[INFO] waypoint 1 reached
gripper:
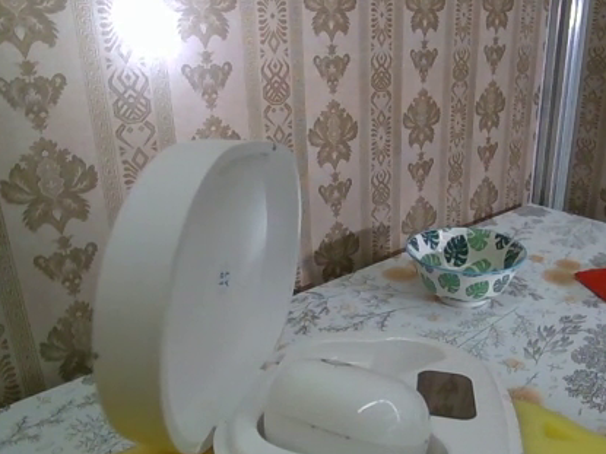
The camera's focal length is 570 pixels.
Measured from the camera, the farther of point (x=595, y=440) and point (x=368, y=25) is point (x=368, y=25).
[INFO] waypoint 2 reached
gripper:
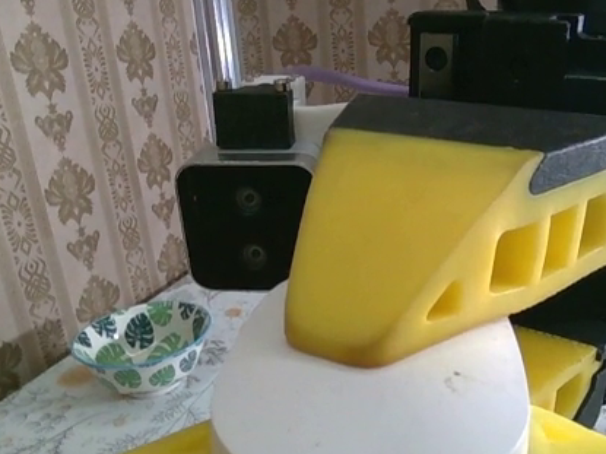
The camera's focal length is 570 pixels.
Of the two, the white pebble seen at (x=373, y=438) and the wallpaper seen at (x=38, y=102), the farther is the wallpaper.
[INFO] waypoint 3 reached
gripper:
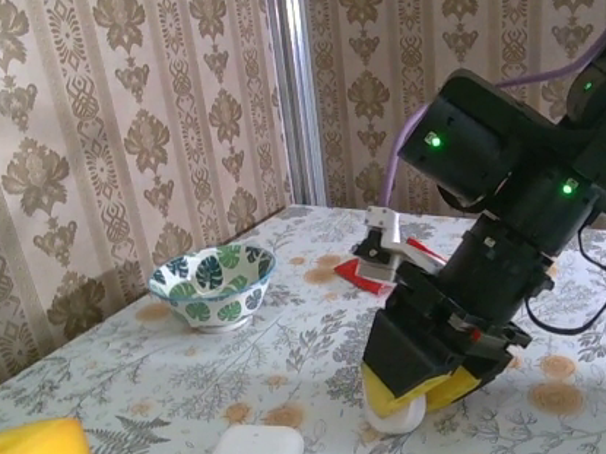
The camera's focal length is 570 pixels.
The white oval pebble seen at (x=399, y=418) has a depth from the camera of 38 cm.
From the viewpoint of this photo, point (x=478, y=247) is 35 cm away.
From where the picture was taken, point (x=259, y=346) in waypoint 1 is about 10 cm away.
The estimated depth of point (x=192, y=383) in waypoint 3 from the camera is 49 cm.
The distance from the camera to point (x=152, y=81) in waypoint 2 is 75 cm.
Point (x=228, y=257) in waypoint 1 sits 9 cm from the camera.
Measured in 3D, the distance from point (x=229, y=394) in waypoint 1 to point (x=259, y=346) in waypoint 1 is 2 cm.
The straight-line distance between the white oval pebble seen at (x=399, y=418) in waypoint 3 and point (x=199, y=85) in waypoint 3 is 51 cm.
